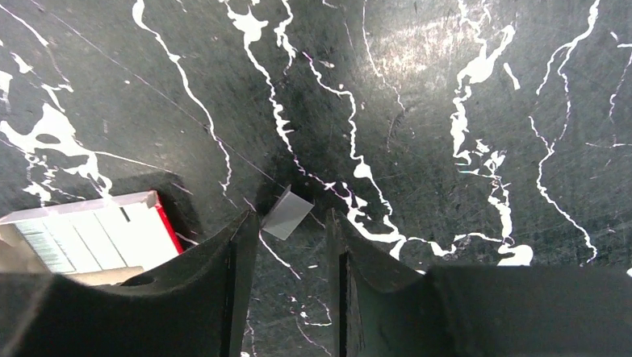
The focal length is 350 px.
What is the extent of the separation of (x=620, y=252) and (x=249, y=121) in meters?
0.184

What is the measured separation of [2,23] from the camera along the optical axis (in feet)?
0.374

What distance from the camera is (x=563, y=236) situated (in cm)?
16.4

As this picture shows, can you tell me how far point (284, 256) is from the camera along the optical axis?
169mm

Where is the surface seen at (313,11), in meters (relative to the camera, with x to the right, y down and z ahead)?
(-0.001, -0.055, 0.114)

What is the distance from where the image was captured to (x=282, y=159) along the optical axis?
142mm

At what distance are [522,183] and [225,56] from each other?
13.0 centimetres

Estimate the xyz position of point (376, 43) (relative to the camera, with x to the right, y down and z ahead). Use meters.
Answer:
(0.021, -0.046, 0.119)

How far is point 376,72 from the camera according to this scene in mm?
124

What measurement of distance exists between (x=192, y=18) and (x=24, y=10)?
0.056 m

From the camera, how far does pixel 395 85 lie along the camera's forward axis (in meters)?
0.127

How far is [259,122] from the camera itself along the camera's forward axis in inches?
5.26

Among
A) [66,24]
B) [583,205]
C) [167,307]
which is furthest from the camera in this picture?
[583,205]

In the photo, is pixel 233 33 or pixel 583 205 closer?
pixel 233 33

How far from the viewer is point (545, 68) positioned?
4.88 inches

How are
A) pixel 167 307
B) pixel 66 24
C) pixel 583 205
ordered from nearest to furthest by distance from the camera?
pixel 167 307 < pixel 66 24 < pixel 583 205

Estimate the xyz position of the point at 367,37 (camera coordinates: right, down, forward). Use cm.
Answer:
(1.7, -4.8, 11.8)

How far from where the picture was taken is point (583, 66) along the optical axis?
12.4cm

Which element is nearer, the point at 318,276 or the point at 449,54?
the point at 449,54

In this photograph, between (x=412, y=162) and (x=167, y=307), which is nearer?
(x=167, y=307)

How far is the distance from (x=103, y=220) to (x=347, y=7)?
0.131 m

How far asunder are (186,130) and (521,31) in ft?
0.407

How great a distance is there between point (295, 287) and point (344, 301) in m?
0.097
